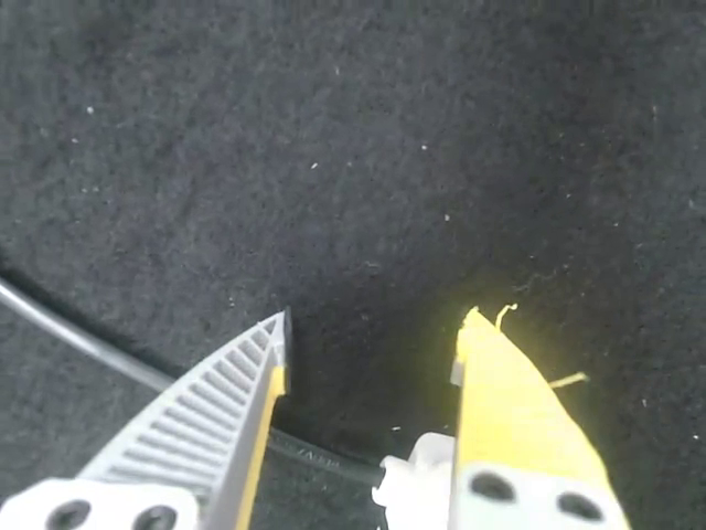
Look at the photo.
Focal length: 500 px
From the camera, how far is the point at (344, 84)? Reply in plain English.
It's about 118 mm away.
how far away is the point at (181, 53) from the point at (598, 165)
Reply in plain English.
Roughly 106 mm in a straight line.
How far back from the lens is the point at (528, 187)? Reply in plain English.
It's about 129 mm away.
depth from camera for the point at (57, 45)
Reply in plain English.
It's about 107 mm away.
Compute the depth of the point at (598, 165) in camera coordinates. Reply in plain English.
Approximately 130 mm.
